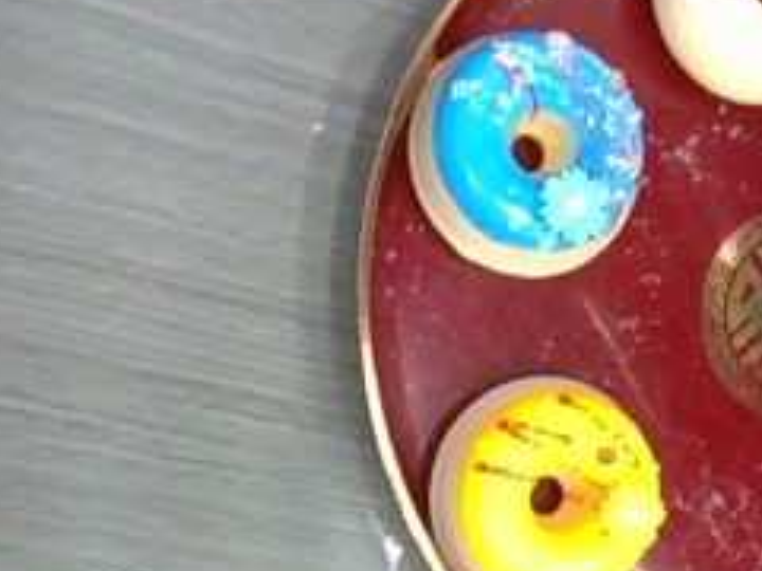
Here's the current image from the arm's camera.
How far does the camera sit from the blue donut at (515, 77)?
Roughly 343 mm from the viewpoint.
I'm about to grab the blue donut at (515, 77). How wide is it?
Around 59 mm across.
